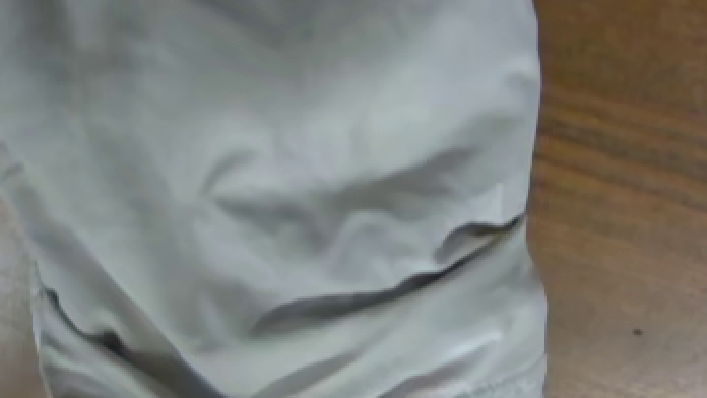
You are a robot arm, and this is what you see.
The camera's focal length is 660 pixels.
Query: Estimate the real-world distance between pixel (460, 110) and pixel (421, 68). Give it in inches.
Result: Roughly 0.7 in
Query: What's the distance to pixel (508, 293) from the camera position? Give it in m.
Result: Roughly 0.207 m
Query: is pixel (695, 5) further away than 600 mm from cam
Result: Nope
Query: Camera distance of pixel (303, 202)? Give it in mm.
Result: Roughly 197 mm
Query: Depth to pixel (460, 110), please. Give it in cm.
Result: Roughly 19.7 cm
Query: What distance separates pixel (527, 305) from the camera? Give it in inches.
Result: Roughly 8.3 in
